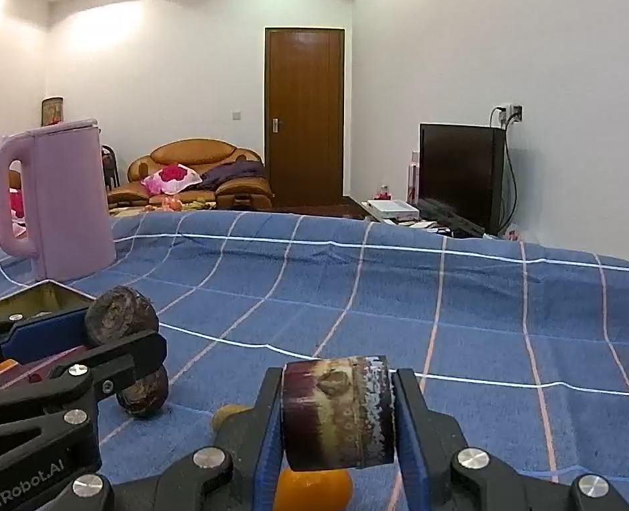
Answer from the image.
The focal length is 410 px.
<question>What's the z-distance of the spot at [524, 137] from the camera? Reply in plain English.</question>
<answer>The spot at [524, 137] lies at roughly 4.8ft from the camera.</answer>
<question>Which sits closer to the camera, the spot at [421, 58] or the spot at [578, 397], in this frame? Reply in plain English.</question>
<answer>Between the spot at [421, 58] and the spot at [578, 397], the lens is nearest to the spot at [578, 397].</answer>
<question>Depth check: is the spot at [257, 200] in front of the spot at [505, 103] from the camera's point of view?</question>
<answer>nope</answer>
